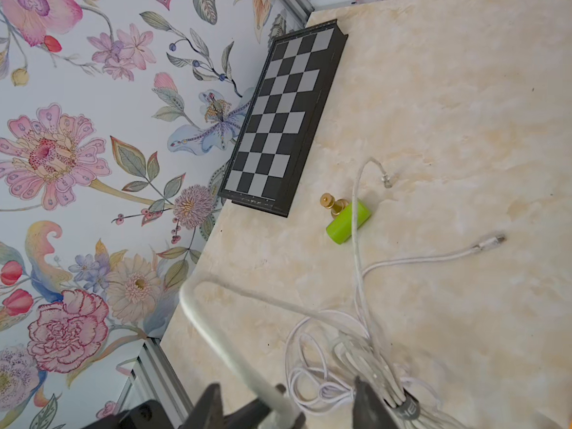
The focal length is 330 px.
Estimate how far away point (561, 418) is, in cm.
26.3
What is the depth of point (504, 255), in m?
0.32
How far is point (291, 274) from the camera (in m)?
0.49
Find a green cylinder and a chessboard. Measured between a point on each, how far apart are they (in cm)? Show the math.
Green cylinder: at (338, 230), depth ≈ 42.9 cm
Chessboard: at (280, 126), depth ≈ 55.7 cm
Difference in the image plane ≈ 17.9 cm
Depth difference = 55.7 − 42.9 = 12.8 cm
Straight-line distance = √(difference in the image plane² + depth difference²) = √(17.9² + 12.8²) = 22.0 cm
